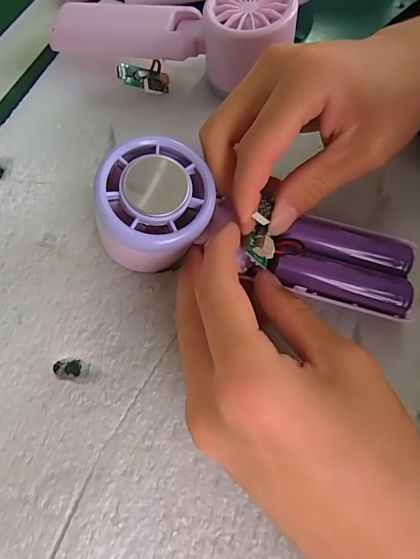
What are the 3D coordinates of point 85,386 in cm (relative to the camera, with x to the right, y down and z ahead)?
(-6.1, 5.0, 19.0)

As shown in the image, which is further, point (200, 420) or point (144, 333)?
point (144, 333)

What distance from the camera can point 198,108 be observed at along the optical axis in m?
0.250

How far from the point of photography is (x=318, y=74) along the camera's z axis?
5.92 inches

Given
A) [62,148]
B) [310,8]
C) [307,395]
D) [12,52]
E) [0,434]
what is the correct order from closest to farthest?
[307,395], [0,434], [62,148], [12,52], [310,8]

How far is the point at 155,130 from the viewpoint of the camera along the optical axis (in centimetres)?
24.2

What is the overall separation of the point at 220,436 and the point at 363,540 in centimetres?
4.9

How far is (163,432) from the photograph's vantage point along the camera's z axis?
18.8 cm

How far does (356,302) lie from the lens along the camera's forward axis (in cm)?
20.5

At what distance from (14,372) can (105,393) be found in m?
0.046

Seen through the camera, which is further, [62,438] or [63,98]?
[63,98]

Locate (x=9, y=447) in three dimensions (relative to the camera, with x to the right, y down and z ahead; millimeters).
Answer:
(-90, 73, 175)

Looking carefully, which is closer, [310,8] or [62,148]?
[62,148]

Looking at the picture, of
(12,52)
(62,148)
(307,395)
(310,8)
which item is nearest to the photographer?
(307,395)

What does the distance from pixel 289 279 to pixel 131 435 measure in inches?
4.08

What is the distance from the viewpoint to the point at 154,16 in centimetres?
23.3

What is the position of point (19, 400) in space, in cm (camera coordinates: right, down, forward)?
(-9.1, 5.6, 18.2)

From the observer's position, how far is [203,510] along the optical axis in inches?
7.14

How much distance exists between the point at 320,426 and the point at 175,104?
21.0cm

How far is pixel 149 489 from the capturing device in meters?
0.179

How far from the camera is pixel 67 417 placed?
183mm

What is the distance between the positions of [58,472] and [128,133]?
191 mm

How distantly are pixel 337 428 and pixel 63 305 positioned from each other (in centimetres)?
13.6
